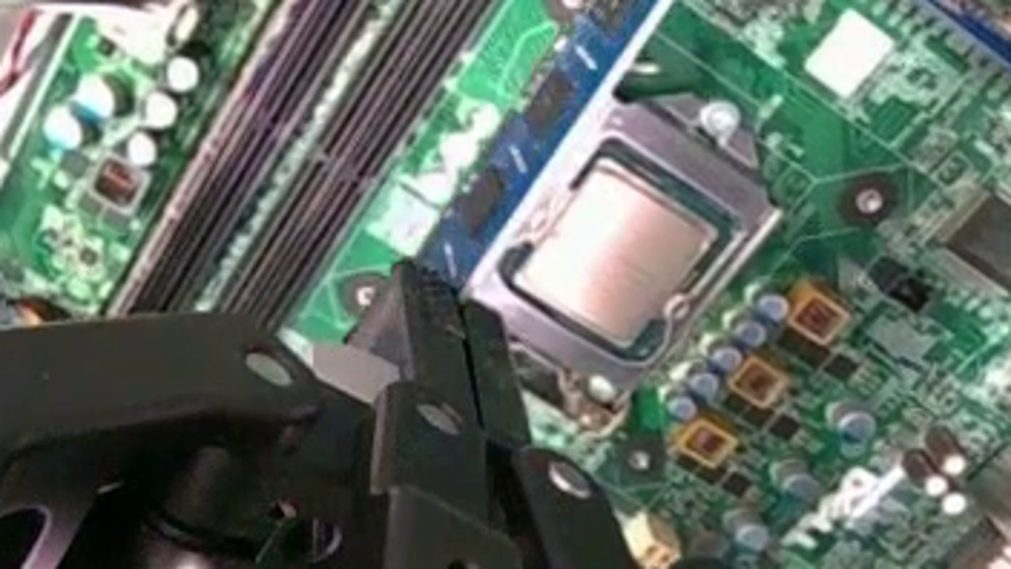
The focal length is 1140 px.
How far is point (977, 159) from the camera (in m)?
0.228
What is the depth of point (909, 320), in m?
0.246
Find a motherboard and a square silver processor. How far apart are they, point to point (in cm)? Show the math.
Motherboard: at (811, 79), depth ~ 22.3 cm
Square silver processor: at (613, 260), depth ~ 23.7 cm
Gap across the image ~ 4.9 cm
Depth gap = 23.7 - 22.3 = 1.4 cm
Distance = sqrt(gap across the image**2 + depth gap**2) = sqrt(4.9**2 + 1.4**2) = 5.1 cm
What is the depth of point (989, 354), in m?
0.249
